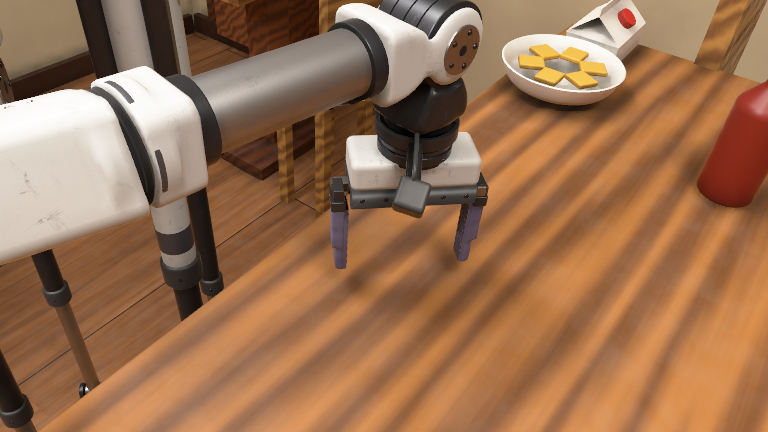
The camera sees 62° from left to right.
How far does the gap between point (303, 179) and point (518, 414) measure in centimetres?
184.4

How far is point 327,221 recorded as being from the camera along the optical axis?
69.8cm

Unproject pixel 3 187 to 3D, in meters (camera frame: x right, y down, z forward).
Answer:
(-0.174, -0.013, 0.291)

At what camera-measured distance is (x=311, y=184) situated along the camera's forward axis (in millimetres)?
2284

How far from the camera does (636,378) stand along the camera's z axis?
56.4 centimetres

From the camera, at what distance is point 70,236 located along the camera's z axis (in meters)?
0.312

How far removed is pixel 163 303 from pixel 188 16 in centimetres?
177.6

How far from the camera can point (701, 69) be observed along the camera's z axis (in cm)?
104.2

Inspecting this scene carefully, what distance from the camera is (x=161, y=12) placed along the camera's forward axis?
2.256 feet

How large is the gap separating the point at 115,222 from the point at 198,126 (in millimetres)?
64

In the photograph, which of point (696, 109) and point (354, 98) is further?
point (696, 109)

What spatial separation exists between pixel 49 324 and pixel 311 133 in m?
1.130

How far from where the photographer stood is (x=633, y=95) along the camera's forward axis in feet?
3.151

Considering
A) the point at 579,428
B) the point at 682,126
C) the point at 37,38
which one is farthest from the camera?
the point at 37,38

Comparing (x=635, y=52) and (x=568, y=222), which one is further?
(x=635, y=52)

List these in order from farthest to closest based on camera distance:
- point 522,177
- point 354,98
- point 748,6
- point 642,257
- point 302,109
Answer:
1. point 748,6
2. point 522,177
3. point 642,257
4. point 354,98
5. point 302,109

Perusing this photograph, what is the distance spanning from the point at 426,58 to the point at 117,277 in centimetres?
168.8

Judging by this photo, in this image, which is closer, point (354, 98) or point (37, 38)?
point (354, 98)

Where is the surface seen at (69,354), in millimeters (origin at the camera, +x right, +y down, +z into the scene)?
(-826, 364, 1671)

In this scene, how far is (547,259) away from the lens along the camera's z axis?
67.4cm

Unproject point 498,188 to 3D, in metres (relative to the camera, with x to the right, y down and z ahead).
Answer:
(0.137, -0.033, 0.763)

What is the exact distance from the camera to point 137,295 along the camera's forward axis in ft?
6.033

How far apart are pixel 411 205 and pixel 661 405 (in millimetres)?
289
